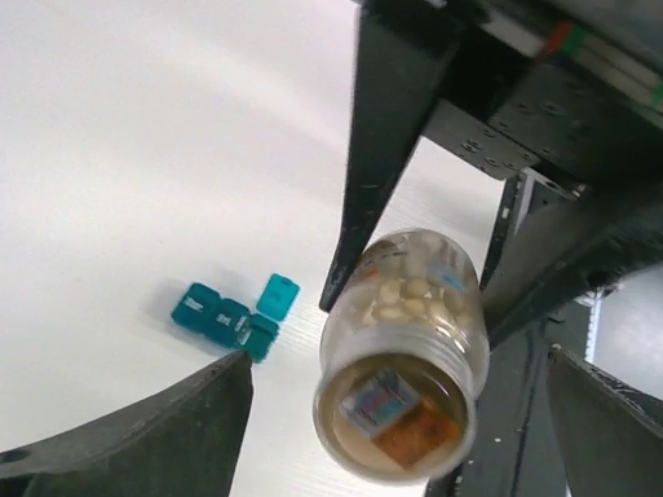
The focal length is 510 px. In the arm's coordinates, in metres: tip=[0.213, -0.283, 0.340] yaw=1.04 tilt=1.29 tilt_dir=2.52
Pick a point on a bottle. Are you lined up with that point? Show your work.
Bottle: pixel (405, 347)
Spot straight below the gripper: (398, 360)
Offset right in the picture: about -0.007 m
Offset up in the picture: about -0.005 m, ignoring height (the point only appears above the landing spot because of the viewpoint)
Picture right, in the arm's axes = (cos(yaw), sin(yaw)) = (cos(1.04), sin(1.04)) = (0.506, 0.862)
Picture up, in the arm's axes = (-sin(yaw), cos(yaw)) = (-0.862, 0.506)
Move = offset right * picture right + offset up * picture up = -0.007 * (0.506, 0.862) + (-0.005) * (-0.862, 0.506) = (0.001, -0.009) m
Target = tip + move = (0.213, -0.283) + (0.001, -0.009) = (0.214, -0.292) m
Length of the move = sqrt(0.001^2 + (-0.009)^2) = 0.009 m
Lined up (within 0.02 m)? 0.009 < 0.02, so yes
